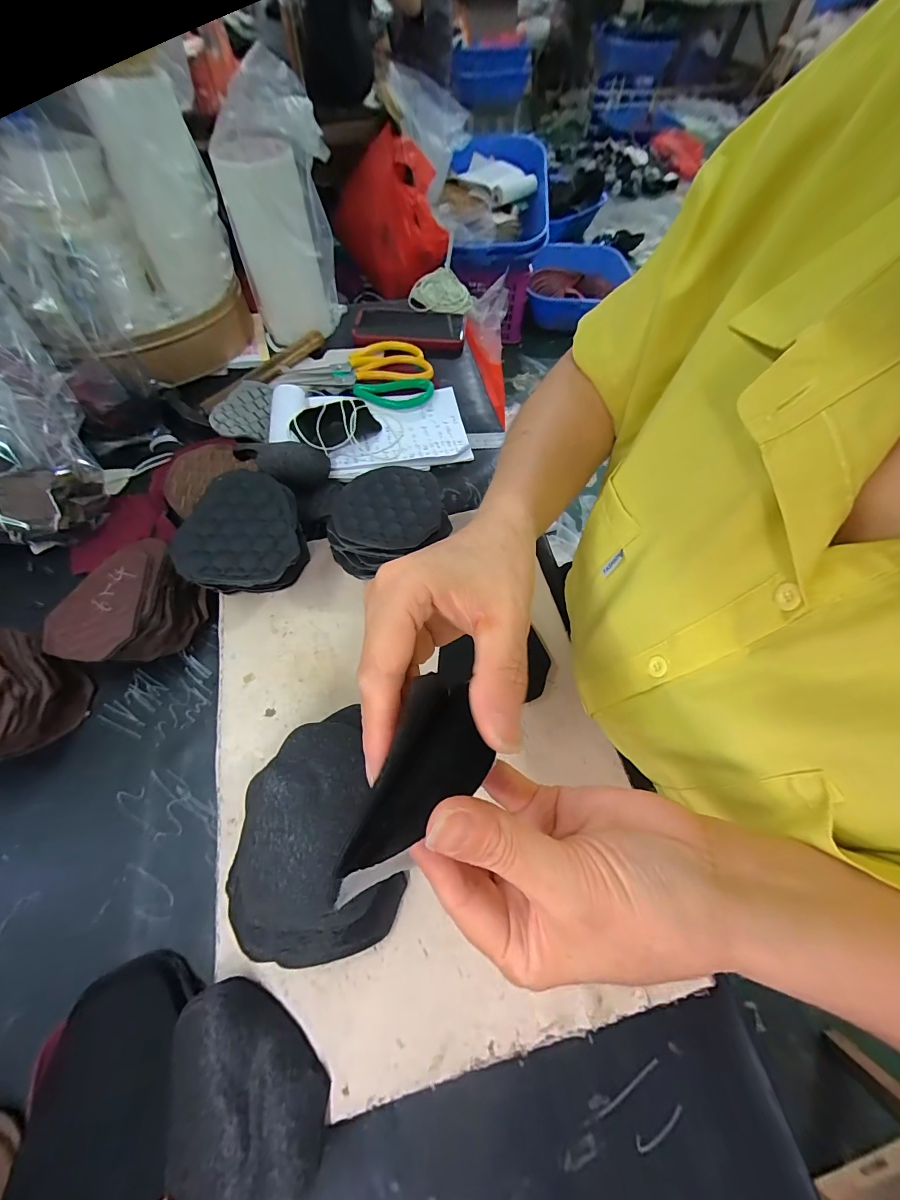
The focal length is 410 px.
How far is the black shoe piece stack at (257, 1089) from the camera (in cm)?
21.7
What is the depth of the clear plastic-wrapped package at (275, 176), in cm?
49.7
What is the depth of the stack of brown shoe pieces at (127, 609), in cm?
36.2
